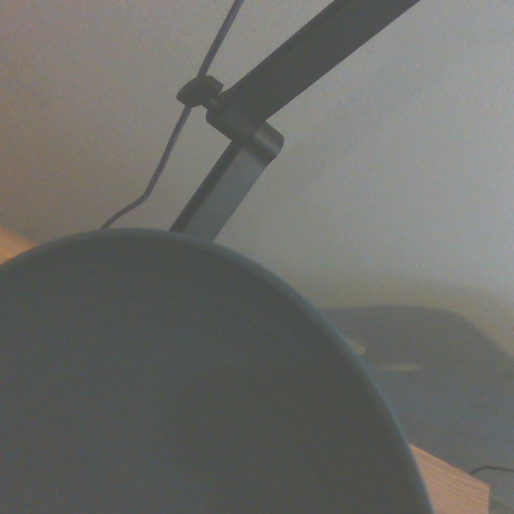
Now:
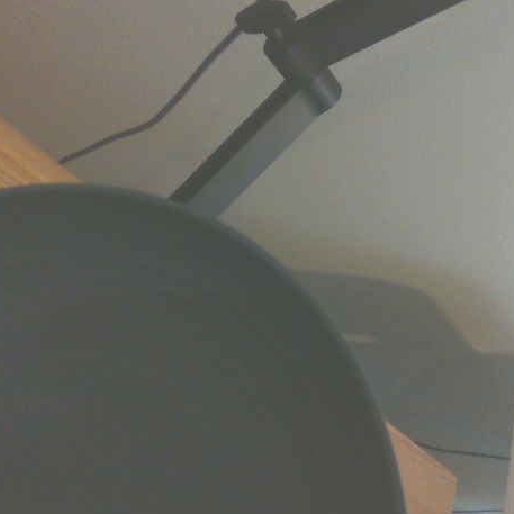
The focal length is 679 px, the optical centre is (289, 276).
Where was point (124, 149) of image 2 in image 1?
[145, 221]
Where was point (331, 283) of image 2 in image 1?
[362, 317]
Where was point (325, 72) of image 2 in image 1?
[264, 126]
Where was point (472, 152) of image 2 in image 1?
[453, 171]
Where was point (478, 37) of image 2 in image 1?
[425, 68]
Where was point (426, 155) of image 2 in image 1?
[412, 182]
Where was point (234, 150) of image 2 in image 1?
[196, 207]
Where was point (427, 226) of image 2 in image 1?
[434, 248]
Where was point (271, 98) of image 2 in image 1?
[222, 157]
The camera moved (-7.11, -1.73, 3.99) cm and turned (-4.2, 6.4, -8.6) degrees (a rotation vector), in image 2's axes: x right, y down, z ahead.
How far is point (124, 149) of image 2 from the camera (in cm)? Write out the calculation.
Same point in image 1: (145, 221)
Lens distortion: small
With the camera's turn undone = (145, 221) rotated by (4.2, -6.4, 8.6) degrees = (76, 141)
Disparity in x = 76 - 124 = -48 px
Pixels from centre = 76 - 289 = -213 px
Depth = (focal length * move right - pixels from centre * move ahead) / disparity = (679 * (-7.11) - (-213) * 3.99) / (-48) = (-4827.69 - (-849.87)) / (-48) = -3977.82 / (-48) = 82.9 cm
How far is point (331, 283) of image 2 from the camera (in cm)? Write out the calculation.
Same point in image 1: (362, 317)
Lens distortion: small
With the camera's turn undone = (362, 317) rotated by (4.2, -6.4, 8.6) degrees = (283, 272)
Disparity in x = 283 - 331 = -48 px
Pixels from centre = 283 - 289 = -6 px
Depth = (focal length * move right - pixels from centre * move ahead) / disparity = (679 * (-7.11) - (-6) * 3.99) / (-48) = (-4827.69 - (-23.94)) / (-48) = -4803.75 / (-48) = 100.1 cm
